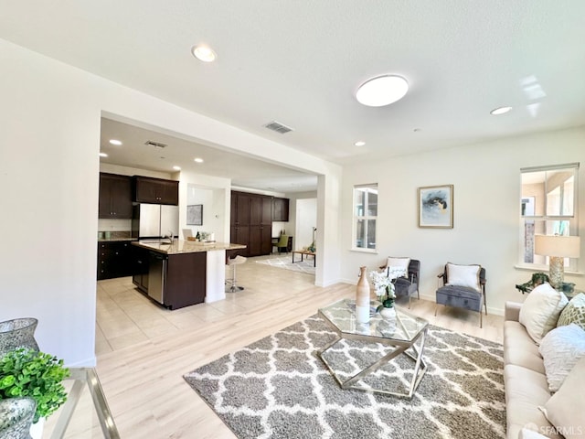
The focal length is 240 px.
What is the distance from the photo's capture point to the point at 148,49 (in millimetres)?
1878

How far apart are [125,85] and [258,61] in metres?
1.44

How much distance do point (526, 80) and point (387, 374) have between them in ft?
9.66

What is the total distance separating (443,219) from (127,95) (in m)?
4.84

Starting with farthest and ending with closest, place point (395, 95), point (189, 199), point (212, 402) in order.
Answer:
1. point (189, 199)
2. point (395, 95)
3. point (212, 402)

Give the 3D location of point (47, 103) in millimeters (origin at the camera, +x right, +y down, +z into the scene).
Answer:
(-2059, -970, 2000)

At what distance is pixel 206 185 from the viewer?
688cm

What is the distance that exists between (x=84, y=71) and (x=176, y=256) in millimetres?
2425

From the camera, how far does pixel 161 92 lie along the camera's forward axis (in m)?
2.50

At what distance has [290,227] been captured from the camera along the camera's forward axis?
1064 centimetres

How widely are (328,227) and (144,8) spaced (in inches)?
172

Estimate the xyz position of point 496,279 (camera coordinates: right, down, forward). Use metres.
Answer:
(3.16, 0.92, 3.68)

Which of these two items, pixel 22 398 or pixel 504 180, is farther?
pixel 504 180

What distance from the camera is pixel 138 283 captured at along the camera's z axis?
14.8 feet

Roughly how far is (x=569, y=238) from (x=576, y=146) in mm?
1454

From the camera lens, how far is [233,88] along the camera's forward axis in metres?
2.38

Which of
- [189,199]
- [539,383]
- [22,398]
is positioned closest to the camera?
[22,398]

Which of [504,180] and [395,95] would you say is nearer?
[395,95]

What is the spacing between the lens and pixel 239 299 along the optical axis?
165 inches

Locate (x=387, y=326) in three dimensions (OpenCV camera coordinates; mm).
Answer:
(872, 990, 2197)

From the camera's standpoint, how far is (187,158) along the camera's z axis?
504 cm

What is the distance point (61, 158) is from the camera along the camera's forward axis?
2064 millimetres

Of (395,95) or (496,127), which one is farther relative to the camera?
(496,127)
